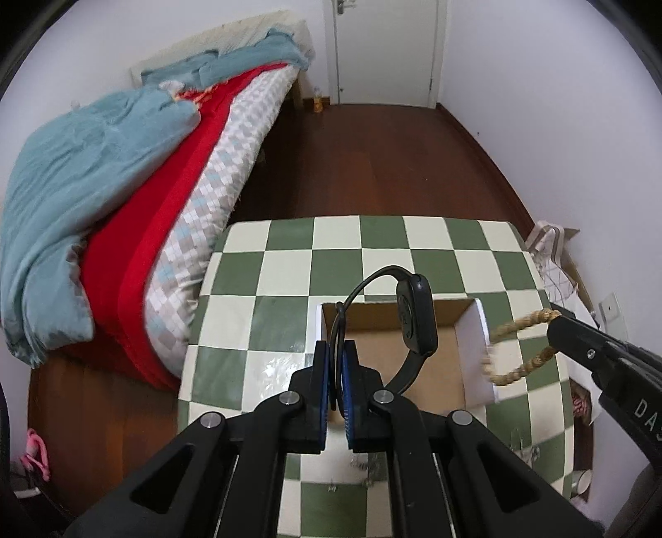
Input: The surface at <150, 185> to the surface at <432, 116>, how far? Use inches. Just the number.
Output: 82.5
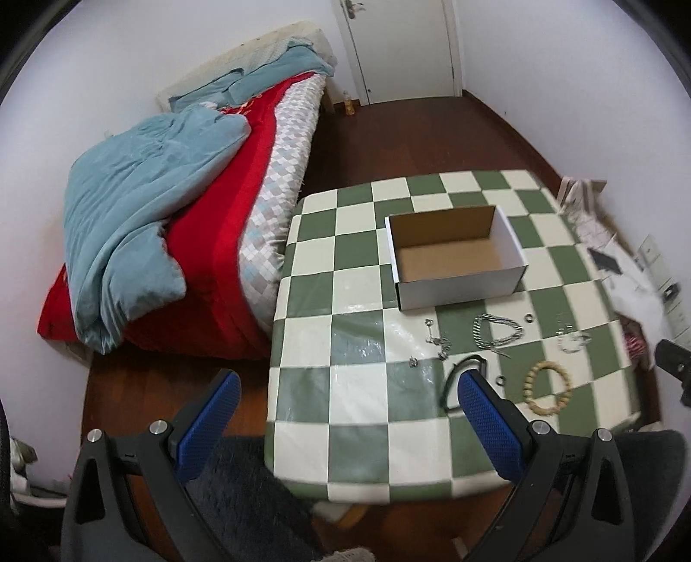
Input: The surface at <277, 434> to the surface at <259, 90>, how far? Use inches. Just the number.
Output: 75.0
